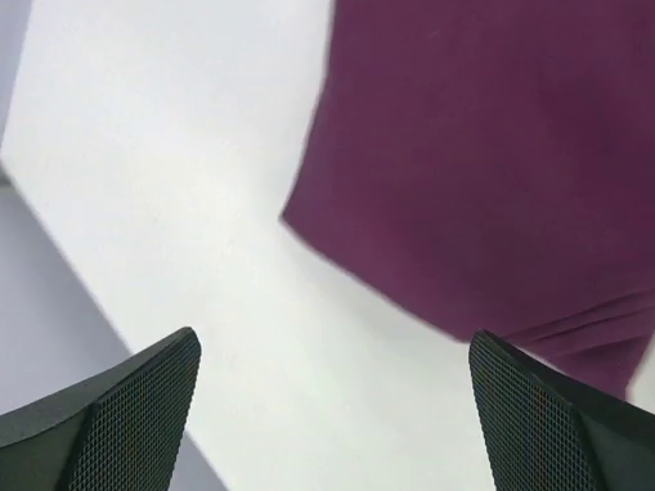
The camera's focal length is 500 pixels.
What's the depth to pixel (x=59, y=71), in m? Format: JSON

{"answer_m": 0.499}

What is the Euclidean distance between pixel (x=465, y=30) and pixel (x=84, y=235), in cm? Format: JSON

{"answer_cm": 44.1}

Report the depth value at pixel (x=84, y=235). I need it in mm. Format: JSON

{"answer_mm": 526}

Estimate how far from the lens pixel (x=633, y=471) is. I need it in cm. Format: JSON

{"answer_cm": 6.4}

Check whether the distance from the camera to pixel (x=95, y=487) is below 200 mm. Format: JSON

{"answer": true}

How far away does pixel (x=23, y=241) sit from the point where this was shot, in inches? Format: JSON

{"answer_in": 23.4}

